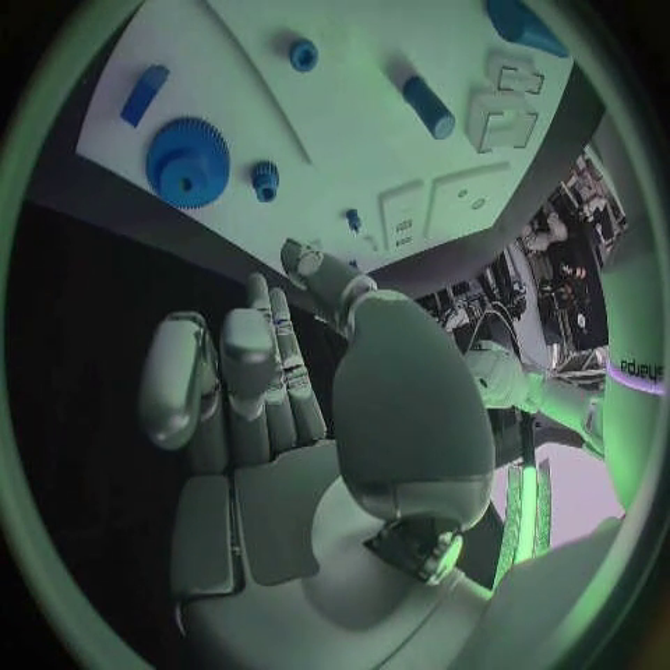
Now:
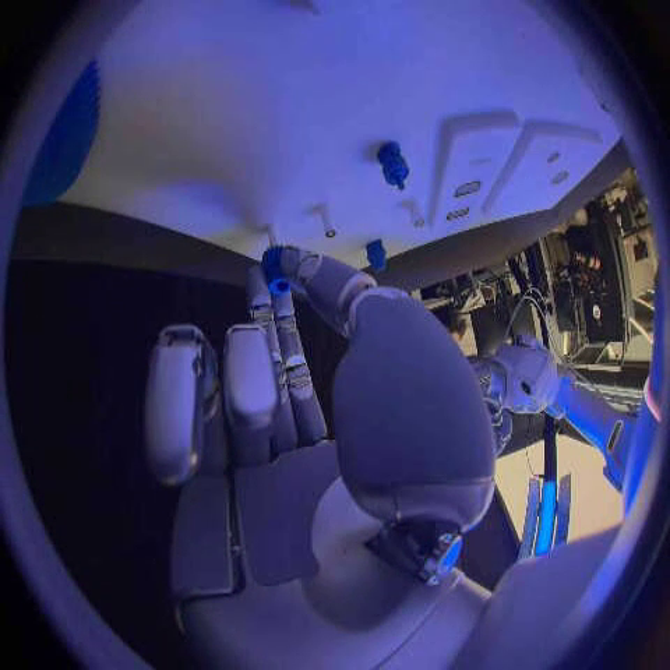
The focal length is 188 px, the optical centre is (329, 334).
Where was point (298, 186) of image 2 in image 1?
[305, 230]
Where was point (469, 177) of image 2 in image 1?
[403, 219]
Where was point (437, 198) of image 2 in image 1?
[386, 233]
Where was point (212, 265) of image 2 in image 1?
[246, 272]
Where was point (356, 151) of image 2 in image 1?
[334, 214]
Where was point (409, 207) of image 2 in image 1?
[369, 239]
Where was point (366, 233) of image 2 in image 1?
[344, 254]
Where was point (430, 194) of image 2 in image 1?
[381, 231]
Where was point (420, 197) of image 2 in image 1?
[375, 233]
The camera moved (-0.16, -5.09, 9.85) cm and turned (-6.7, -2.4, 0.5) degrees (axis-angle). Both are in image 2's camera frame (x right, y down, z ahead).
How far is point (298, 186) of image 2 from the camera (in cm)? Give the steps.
In image 1: (305, 230)
Lens distortion: too large to triangulate
Depth ≈ 9.8 cm
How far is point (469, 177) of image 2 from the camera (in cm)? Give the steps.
In image 1: (403, 219)
Lens distortion: too large to triangulate
Depth ≈ 9.8 cm
